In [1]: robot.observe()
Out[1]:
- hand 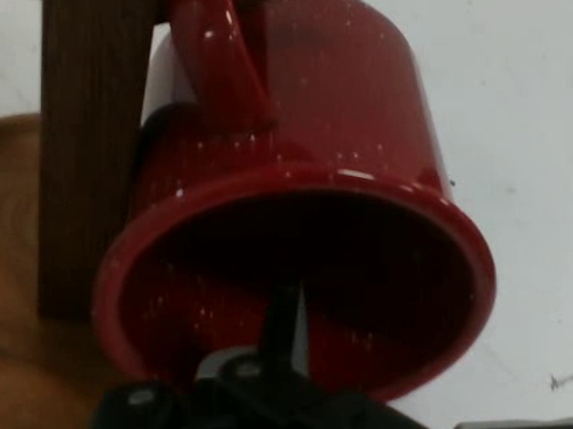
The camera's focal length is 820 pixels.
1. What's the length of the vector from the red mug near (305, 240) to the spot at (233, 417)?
14.1 cm
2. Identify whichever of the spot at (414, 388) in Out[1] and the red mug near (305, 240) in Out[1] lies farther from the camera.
the red mug near (305, 240) in Out[1]
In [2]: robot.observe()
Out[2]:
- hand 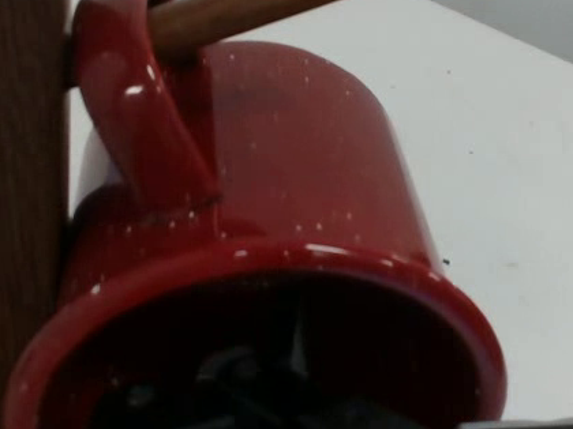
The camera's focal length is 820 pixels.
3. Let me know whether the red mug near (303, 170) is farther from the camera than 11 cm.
yes
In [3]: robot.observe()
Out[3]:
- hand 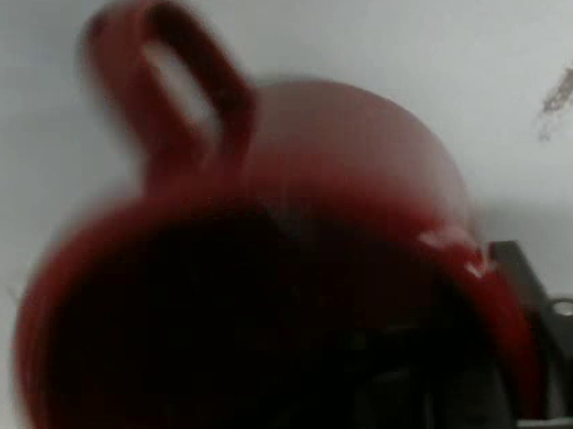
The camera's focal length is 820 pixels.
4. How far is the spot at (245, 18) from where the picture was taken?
23.9 cm
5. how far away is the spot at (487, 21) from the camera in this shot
22.7 cm
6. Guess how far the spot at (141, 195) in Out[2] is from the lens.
15.3 cm
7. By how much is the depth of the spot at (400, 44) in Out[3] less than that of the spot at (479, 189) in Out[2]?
14.5 cm
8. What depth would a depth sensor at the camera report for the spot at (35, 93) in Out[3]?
25.5 cm
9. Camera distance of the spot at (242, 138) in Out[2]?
16.9 cm
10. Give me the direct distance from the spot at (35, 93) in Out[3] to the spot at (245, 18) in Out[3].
6.8 cm
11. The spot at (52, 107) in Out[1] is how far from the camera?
19.8 cm
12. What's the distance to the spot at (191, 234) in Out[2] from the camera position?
14.5 cm
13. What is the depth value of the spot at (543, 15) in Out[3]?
22.5 cm
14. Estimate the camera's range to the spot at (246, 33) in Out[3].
24.0 cm
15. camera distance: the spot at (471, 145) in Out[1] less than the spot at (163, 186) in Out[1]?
no
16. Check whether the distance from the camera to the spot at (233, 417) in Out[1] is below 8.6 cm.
no
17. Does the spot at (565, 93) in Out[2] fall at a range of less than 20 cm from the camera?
no
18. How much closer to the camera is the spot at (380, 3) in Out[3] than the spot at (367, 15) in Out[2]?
23.9 cm
